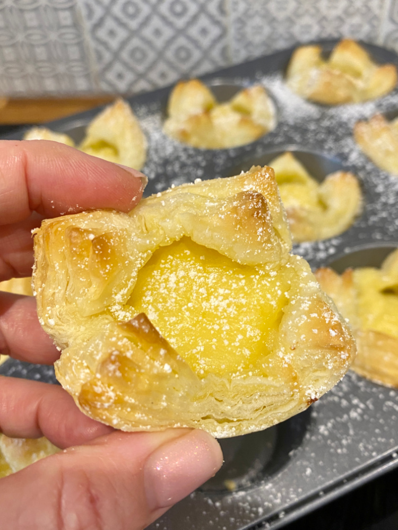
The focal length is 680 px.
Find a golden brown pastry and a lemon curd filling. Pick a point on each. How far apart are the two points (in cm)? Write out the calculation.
Golden brown pastry: at (188, 310), depth ≈ 17.2 cm
Lemon curd filling: at (211, 307), depth ≈ 17.2 cm
Offset in the image plane ≈ 0.6 cm
Depth offset = 17.2 - 17.2 = 0.0 cm
Straight-line distance = sqrt(offset in the image plane^2 + depth offset^2) = sqrt(0.6^2 + 0.0^2) = 0.6 cm
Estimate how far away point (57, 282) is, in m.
0.169
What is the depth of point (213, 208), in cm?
17.7
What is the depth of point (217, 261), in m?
0.178
